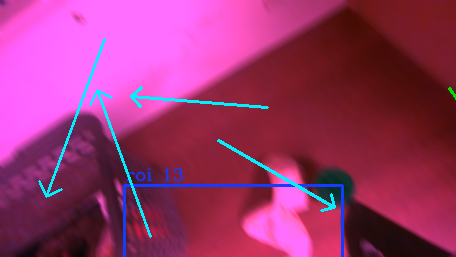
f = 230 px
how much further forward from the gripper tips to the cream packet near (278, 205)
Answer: 10.4 inches
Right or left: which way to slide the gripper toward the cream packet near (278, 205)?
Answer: Right
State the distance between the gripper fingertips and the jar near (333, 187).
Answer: 14.7 inches
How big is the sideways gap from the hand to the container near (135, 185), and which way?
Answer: 6.4 inches to the left
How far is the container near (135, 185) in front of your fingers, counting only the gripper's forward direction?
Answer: 10.1 inches
